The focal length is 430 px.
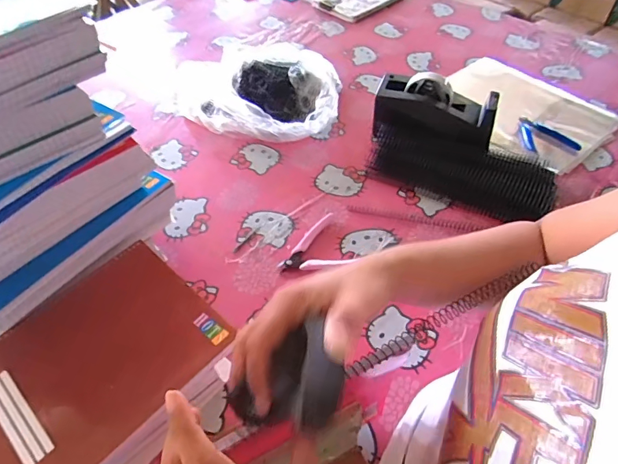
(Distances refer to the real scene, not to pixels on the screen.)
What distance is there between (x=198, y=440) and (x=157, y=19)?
1131mm

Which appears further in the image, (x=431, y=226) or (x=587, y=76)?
(x=587, y=76)

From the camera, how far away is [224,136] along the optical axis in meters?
0.796

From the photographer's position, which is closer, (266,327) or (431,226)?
(266,327)

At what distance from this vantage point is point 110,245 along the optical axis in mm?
543

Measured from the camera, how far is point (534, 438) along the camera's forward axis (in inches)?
8.74

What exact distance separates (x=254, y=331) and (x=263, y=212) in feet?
1.360

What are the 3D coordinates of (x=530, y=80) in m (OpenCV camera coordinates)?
(0.451, -0.309, 0.875)

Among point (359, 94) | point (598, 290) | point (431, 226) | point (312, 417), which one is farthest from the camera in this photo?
point (359, 94)

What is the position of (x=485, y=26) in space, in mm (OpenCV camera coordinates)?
(428, -496, 1040)

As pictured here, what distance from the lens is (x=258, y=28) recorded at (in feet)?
3.542

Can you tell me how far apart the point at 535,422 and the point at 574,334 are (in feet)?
0.183

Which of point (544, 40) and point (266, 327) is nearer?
point (266, 327)

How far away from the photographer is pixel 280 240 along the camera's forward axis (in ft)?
2.129

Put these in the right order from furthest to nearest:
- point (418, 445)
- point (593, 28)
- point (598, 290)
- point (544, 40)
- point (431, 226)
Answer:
point (593, 28), point (544, 40), point (431, 226), point (418, 445), point (598, 290)

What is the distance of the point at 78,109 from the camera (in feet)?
1.369

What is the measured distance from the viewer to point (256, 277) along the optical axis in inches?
23.92

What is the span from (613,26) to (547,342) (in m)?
2.125

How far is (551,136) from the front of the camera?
0.771 metres

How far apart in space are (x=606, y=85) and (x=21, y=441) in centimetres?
110.9

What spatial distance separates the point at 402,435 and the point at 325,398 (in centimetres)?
23.6

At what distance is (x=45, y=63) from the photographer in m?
0.366

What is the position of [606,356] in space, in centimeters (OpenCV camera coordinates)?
(15.6, 6.5, 22.5)
